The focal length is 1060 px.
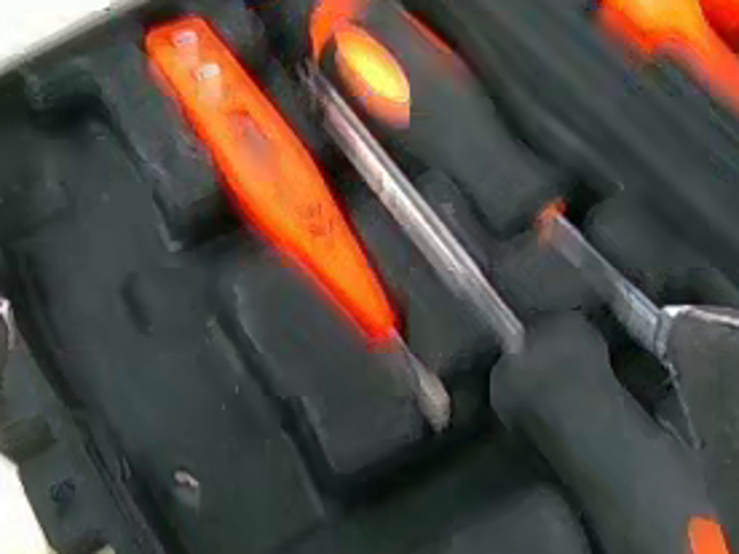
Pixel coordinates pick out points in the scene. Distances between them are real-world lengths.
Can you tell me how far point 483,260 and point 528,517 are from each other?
0.182 feet

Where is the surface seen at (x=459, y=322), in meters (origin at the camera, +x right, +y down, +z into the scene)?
(0.017, 0.009, 0.206)

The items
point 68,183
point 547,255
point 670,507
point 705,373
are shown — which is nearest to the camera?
point 705,373

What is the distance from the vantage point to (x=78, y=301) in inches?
9.22

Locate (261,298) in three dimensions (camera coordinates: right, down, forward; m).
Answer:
(-0.022, 0.004, 0.212)

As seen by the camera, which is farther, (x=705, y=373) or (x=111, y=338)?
(x=111, y=338)

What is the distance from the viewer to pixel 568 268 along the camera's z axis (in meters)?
0.212

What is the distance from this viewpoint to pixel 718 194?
0.700 ft

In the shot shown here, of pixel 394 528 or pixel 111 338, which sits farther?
pixel 111 338

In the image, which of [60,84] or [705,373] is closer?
[705,373]

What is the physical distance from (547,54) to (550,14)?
0.044 ft

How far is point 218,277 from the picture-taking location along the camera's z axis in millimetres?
234

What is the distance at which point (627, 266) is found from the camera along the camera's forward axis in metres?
0.212

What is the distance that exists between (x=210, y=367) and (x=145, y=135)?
60mm

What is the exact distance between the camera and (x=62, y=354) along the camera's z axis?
8.84 inches

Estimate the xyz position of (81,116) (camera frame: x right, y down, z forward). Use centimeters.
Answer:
(-7.2, -4.0, 26.0)

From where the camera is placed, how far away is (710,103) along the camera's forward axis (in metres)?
0.226

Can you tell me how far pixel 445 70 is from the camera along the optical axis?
242mm

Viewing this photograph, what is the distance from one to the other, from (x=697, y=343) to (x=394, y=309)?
114mm

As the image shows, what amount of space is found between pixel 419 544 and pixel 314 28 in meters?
0.132

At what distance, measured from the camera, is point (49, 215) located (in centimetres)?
24.9

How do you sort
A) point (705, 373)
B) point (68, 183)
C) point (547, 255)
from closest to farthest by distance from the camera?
1. point (705, 373)
2. point (547, 255)
3. point (68, 183)

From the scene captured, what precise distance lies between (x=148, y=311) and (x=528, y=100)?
96 mm
